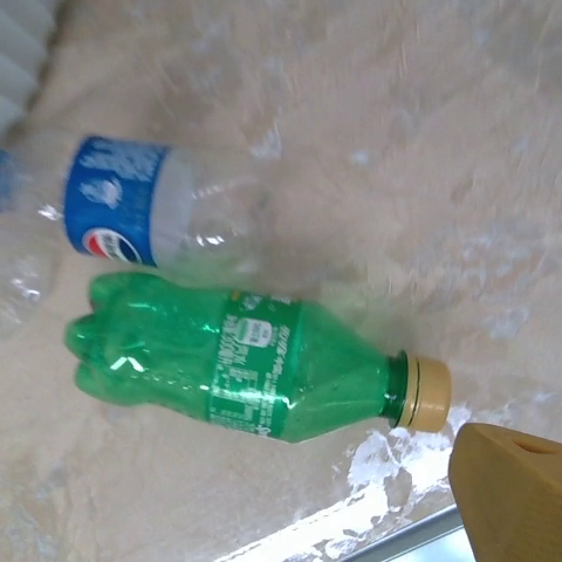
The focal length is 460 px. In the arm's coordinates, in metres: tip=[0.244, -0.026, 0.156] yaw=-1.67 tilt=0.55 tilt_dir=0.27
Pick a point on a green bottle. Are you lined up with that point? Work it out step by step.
Green bottle: pixel (231, 369)
Where the gripper would land: (270, 377)
Offset right in the picture ≈ -0.015 m
Offset up in the picture ≈ 0.002 m
Picture right, in the arm's axes = (cos(yaw), sin(yaw)) = (cos(-1.67), sin(-1.67)) = (-0.099, -0.995)
Picture up, in the arm's axes = (-sin(yaw), cos(yaw)) = (0.995, -0.099)
Move = offset right × picture right + offset up × picture up = -0.015 × (-0.099, -0.995) + 0.002 × (0.995, -0.099) = (0.003, 0.015) m
Target = tip + move = (0.244, -0.026) + (0.003, 0.015) = (0.247, -0.011) m
Distance to move = √(0.003² + 0.015²) = 0.015 m
Lined up (within 0.02 m)? 0.015 < 0.02, so yes
